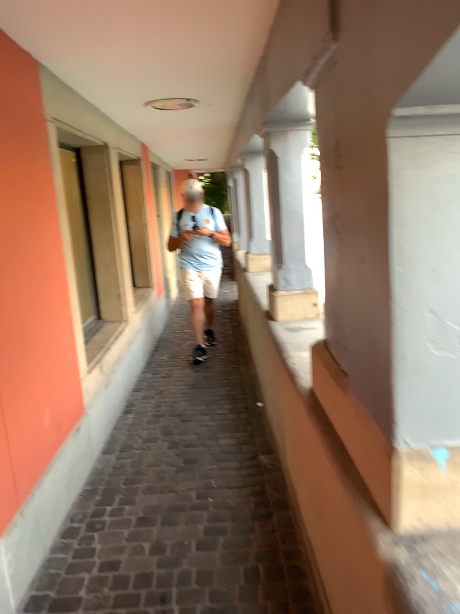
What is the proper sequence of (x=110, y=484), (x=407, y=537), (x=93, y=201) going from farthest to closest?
(x=93, y=201) → (x=110, y=484) → (x=407, y=537)

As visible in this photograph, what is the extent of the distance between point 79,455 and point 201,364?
1.94 metres

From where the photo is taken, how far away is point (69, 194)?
3123 mm

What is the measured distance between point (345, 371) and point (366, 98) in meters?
0.79

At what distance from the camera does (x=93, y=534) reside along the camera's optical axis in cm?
225

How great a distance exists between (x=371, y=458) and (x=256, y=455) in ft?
5.57

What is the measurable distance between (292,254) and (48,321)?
143cm

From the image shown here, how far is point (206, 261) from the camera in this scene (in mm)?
4688

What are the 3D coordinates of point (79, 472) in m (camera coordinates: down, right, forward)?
(0.85, -0.77, 2.60)

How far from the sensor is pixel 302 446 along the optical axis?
2000 mm

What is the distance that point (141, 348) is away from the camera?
14.6 ft

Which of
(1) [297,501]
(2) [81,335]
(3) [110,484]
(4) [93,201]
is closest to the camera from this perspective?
(1) [297,501]

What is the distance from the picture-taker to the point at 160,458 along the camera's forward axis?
289 cm

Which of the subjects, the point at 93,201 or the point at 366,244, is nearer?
the point at 366,244

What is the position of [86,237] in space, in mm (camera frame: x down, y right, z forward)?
(-520, -1111, 3928)

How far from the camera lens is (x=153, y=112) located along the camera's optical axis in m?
3.78

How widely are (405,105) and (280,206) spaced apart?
2.04m

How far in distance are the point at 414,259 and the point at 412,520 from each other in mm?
572

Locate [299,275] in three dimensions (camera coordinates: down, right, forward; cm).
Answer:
(-17, 40, 300)

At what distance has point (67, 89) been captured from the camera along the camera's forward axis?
2879mm

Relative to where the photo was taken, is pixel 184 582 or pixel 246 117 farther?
pixel 246 117

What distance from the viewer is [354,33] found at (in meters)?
1.11

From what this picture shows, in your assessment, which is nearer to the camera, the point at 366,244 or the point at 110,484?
the point at 366,244
